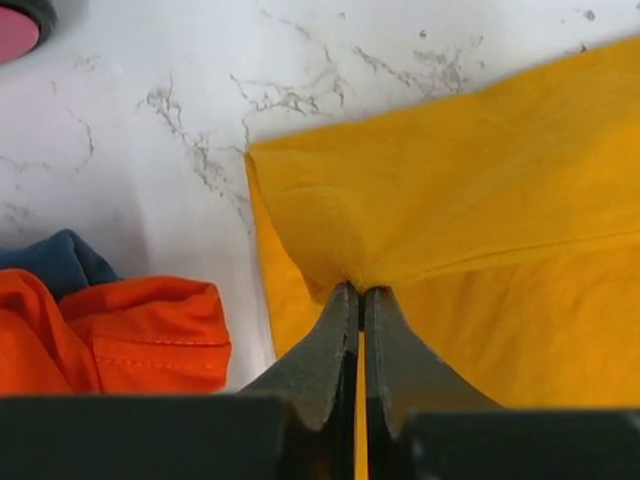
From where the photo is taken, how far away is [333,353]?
3.83 inches

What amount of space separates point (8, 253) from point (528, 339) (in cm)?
22.4

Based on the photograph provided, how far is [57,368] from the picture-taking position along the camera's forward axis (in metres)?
0.20

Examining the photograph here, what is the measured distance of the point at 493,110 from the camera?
0.25m

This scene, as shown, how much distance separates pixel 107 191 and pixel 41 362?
10.2 cm

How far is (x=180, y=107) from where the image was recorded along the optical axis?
10.73 inches

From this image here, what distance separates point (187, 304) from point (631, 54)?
224 mm

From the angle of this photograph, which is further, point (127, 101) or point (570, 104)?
point (127, 101)

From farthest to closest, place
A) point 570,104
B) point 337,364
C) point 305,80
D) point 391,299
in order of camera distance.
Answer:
point 305,80 → point 570,104 → point 391,299 → point 337,364

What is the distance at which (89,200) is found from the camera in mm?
276

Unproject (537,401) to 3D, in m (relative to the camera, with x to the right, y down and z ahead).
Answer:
(0.099, 0.074, 0.255)

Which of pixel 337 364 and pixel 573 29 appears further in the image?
pixel 573 29

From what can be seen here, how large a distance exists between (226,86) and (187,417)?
0.829 feet

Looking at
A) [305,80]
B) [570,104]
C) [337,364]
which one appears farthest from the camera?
[305,80]

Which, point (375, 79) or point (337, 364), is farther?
point (375, 79)

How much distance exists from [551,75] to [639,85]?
39 millimetres

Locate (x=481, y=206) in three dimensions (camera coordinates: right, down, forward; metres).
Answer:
(0.066, -0.014, 0.228)

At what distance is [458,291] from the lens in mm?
259

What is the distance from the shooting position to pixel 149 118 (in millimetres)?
274

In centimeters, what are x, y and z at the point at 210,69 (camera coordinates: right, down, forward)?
(-5.1, -8.0, 27.1)

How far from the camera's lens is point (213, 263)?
0.889ft

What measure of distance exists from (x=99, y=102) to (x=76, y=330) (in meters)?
0.12

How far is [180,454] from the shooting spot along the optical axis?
0.03 m
